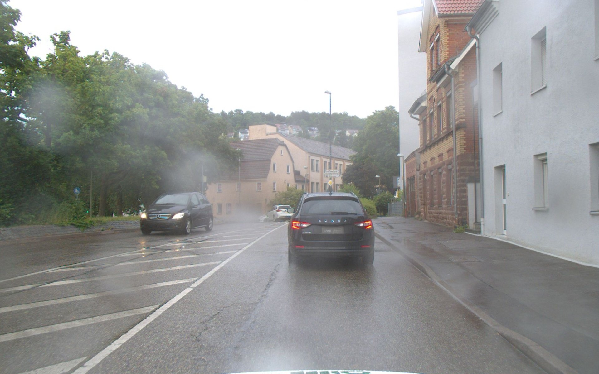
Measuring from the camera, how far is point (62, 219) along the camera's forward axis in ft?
58.1

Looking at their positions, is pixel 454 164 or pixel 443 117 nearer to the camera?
pixel 454 164

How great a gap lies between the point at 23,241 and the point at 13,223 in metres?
1.57

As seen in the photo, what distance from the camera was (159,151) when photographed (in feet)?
85.0

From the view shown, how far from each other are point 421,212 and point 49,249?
2051 cm

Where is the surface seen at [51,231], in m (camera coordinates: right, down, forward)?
(-8.15, 1.47, 16.22)

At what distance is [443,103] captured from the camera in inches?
849

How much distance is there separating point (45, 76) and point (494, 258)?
53.8 ft

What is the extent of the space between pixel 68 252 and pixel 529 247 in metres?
11.0

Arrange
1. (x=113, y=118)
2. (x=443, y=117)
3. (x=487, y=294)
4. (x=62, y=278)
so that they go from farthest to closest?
(x=443, y=117) > (x=113, y=118) > (x=62, y=278) > (x=487, y=294)

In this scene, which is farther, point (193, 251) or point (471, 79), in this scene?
point (471, 79)

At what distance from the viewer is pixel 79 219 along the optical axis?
18.5 m

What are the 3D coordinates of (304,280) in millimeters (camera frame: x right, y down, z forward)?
(2, 1647, 9056)

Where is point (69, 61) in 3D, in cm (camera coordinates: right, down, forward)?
(-1012, -502, 2168)

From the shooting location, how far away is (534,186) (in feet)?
38.2

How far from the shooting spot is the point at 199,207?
791 inches

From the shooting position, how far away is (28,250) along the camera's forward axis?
13.1m

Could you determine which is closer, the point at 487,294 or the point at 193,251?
the point at 487,294

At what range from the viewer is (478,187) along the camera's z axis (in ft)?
56.0

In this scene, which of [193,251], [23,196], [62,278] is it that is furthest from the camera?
[23,196]

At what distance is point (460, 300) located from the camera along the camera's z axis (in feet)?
23.6

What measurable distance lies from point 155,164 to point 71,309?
68.3 feet

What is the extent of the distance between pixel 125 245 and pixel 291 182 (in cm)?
6513
